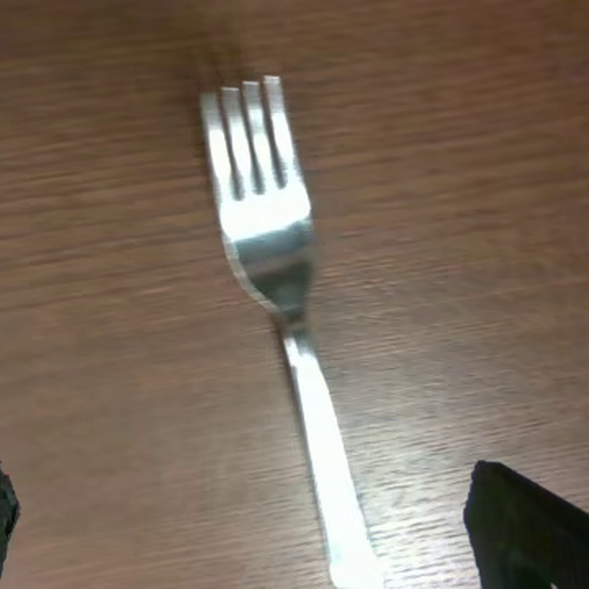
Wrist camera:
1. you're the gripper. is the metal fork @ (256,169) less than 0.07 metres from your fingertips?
no
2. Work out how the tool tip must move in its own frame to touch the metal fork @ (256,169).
0.006 metres right, then 0.038 metres up, then 0.092 metres forward
